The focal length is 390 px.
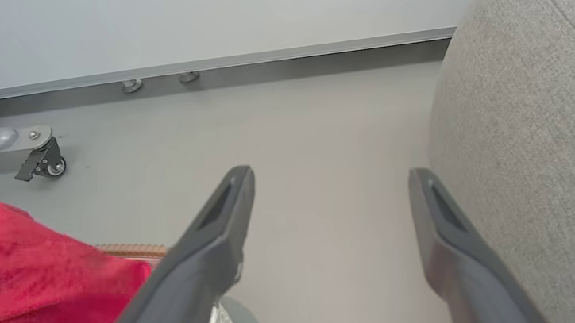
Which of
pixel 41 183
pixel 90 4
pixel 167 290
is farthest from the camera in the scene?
pixel 41 183

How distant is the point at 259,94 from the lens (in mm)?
685

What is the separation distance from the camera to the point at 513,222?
21.0 centimetres

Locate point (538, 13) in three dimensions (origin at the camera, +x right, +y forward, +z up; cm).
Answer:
(14.4, 20.8, 8.6)

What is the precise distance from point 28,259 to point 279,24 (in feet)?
1.455

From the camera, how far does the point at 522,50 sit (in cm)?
21.1

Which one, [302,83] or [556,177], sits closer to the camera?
[556,177]

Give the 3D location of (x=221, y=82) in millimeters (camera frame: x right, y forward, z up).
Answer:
(-120, 725, 147)

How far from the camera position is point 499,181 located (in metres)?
0.223

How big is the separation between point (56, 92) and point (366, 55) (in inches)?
24.32

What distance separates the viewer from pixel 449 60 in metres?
0.307

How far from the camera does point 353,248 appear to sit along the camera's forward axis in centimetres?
48.0

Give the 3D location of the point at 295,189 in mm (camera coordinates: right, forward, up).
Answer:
(13, 549, -39)

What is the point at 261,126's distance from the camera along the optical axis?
2.083ft

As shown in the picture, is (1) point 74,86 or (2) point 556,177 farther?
(1) point 74,86

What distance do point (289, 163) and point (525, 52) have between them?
0.398m

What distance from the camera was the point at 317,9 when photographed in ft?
1.832

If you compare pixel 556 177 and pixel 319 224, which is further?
pixel 319 224

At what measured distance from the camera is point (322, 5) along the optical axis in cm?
55.4

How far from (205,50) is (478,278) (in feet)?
1.999

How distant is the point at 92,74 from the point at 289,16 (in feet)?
1.145

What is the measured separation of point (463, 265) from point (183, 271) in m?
0.054

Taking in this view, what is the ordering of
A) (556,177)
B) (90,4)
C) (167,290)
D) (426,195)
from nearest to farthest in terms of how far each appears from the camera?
(167,290), (426,195), (556,177), (90,4)
